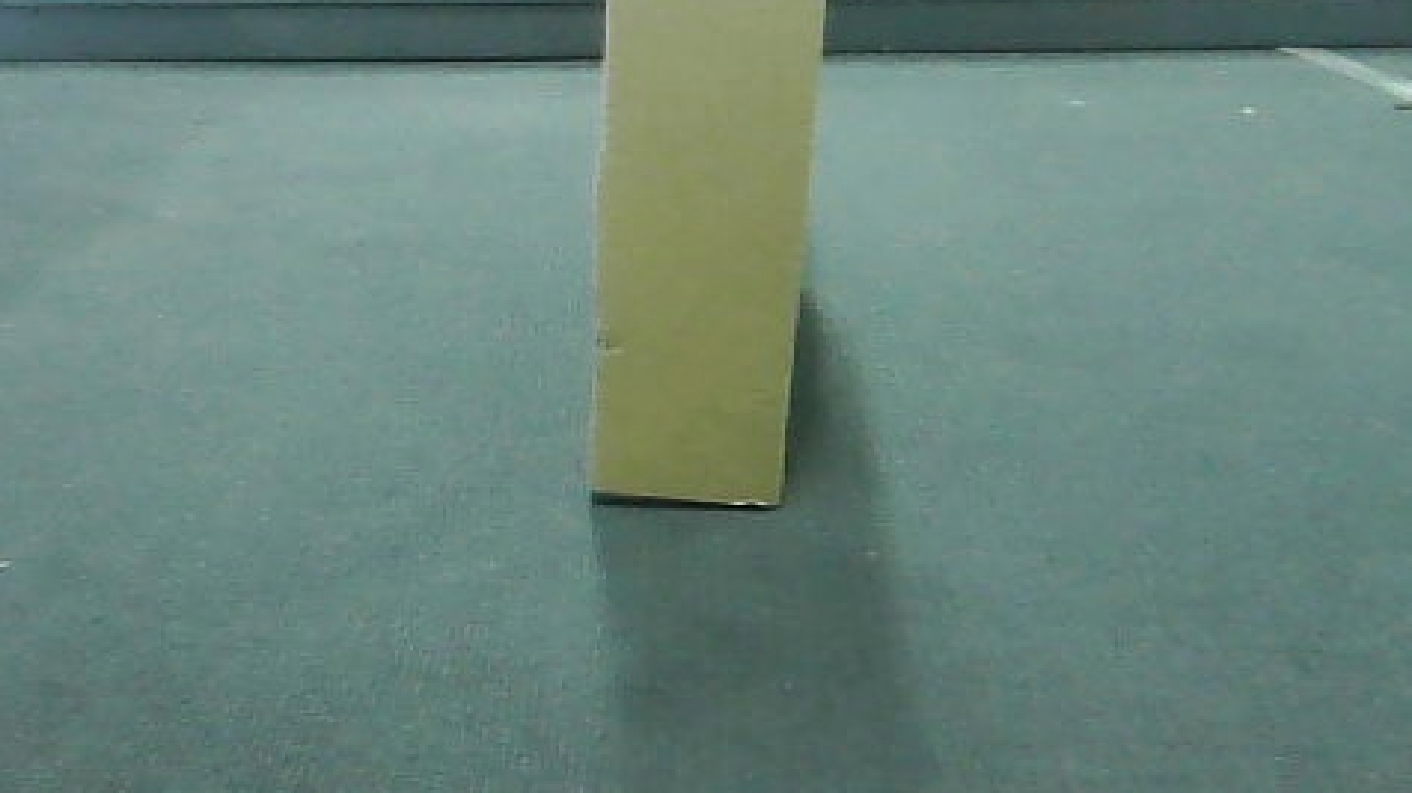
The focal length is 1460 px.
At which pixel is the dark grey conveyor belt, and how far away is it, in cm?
(150, 390), 52.5 cm
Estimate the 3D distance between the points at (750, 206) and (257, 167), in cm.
52.4
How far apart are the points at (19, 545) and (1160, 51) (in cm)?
90.7
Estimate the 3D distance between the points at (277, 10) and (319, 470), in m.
0.713
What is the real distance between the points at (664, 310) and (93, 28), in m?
0.868
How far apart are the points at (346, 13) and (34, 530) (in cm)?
73.5
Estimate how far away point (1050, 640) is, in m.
0.351
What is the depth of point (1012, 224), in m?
0.701
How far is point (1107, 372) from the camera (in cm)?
51.3
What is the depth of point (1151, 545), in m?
0.396
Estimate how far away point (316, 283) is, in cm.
64.0
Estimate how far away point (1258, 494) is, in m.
0.423
